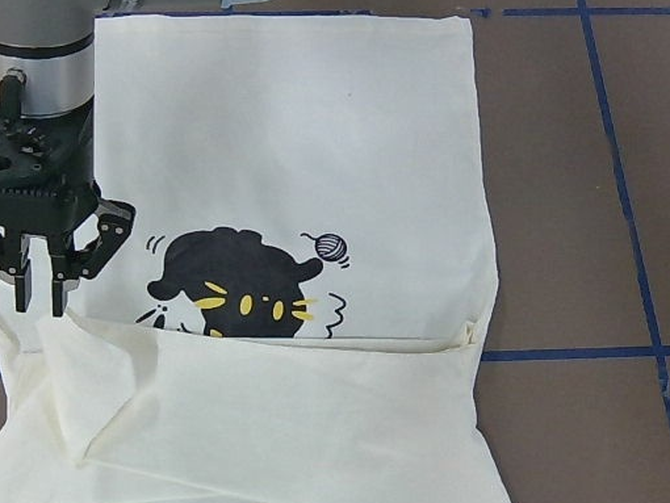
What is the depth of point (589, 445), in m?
0.81
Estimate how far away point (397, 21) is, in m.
1.00
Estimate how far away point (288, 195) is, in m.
0.90
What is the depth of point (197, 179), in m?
0.91
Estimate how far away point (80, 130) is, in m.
0.56
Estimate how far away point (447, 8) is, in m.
1.01
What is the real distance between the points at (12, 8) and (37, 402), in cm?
38.9
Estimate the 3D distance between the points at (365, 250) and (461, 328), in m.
0.12
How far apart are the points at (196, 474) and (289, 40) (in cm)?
47.3
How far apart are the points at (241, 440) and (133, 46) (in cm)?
44.1
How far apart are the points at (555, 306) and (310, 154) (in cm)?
28.4
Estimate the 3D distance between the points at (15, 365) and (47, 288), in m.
0.08
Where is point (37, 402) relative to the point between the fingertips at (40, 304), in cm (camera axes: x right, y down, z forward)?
-2.8, 9.1, 9.2
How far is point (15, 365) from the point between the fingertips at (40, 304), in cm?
14.6
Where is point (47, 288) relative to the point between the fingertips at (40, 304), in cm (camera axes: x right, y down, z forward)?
-3.7, -0.5, 15.8
